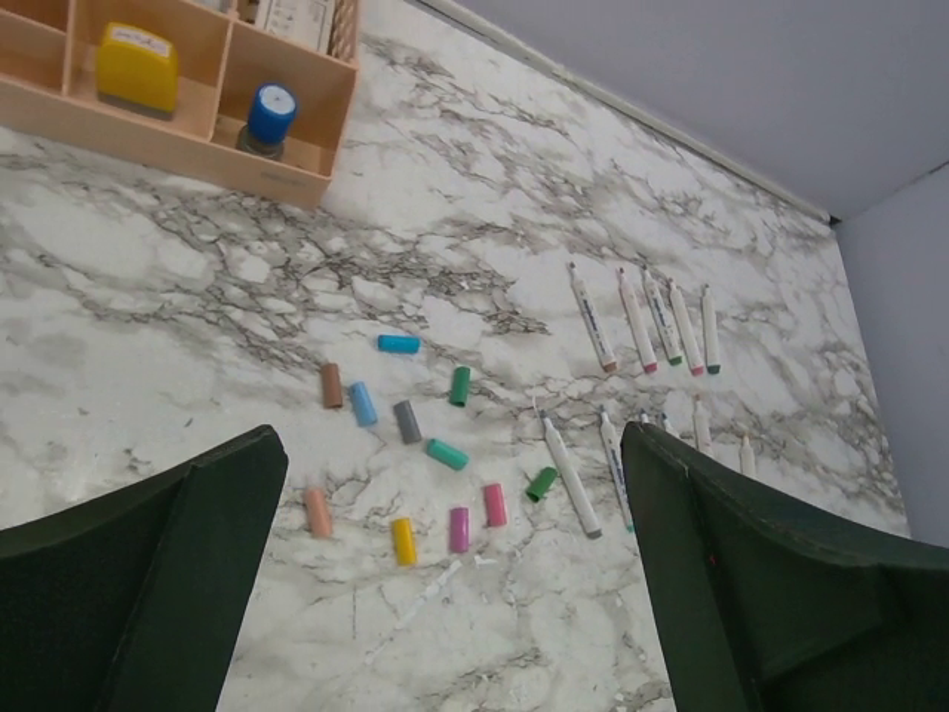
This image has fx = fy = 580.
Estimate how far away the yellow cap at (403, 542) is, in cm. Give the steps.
Physical span: about 3.0 cm
Opposite edges: (400, 520), (407, 565)
Span in pixels = sqrt((407 - 400)^2 + (565 - 520)^2) = 46 px
Depth = focal length * physical span / span in pixels = 580 * 3.0 / 46 = 37.8 cm
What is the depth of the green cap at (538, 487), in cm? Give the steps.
Physical span: about 3.2 cm
Opposite edges: (530, 499), (554, 467)
Span in pixels = sqrt((554 - 530)^2 + (499 - 467)^2) = 40 px
Depth = focal length * physical span / span in pixels = 580 * 3.2 / 40 = 46.4 cm
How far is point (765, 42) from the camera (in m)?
0.658
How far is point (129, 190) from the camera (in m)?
0.382
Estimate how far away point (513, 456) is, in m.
0.465
